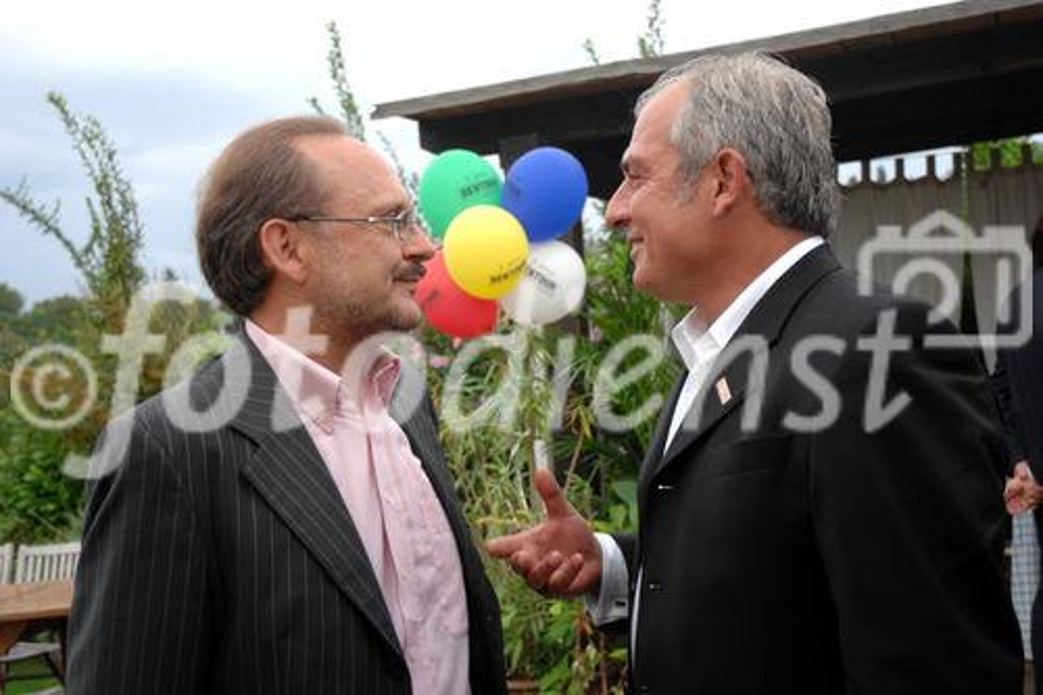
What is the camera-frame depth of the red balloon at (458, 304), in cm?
369.5
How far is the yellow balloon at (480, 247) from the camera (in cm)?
347.1
